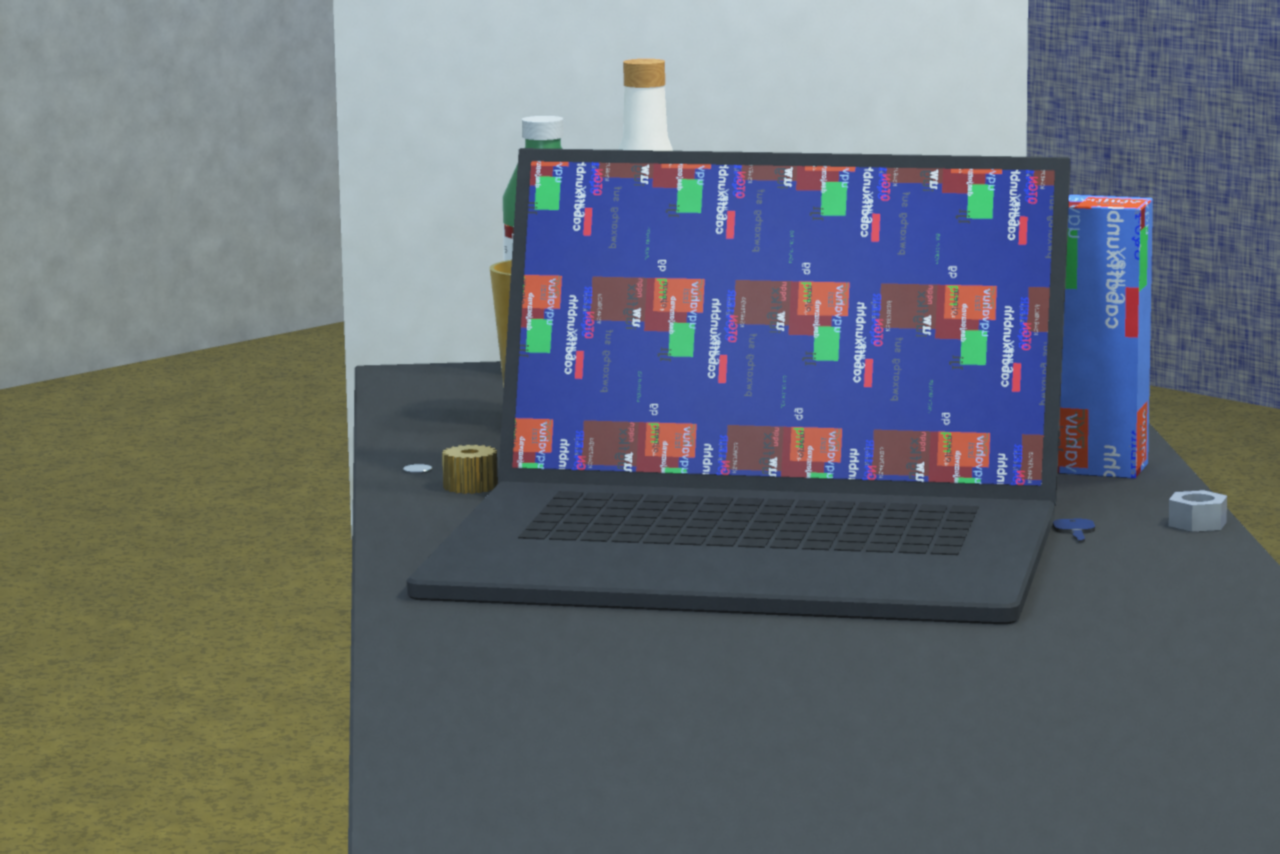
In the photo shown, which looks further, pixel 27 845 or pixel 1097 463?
pixel 27 845

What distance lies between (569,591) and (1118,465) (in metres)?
0.447

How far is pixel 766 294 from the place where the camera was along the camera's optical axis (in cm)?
229.3

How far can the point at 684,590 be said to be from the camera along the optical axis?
6.755 ft

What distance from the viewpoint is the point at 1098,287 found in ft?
7.612

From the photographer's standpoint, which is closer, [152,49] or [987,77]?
[987,77]

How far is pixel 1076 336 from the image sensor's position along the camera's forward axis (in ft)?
7.651

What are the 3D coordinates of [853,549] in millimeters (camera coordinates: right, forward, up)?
(125, 2135, -72)

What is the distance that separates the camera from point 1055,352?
225.4 centimetres

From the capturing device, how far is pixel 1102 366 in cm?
233.1

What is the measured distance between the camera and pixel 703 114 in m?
2.975

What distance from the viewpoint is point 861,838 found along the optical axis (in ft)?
5.547

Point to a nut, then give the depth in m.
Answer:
(1197, 511), 2.209 m

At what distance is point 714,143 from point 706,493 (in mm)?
760

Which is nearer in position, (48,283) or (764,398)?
(764,398)

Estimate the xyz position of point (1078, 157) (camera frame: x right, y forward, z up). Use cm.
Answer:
(75.4, 627.4, 46.4)

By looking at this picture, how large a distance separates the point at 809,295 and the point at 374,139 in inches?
29.93

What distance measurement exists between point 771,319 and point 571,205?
0.150 m

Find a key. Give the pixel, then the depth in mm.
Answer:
[1074, 527], 2215 mm
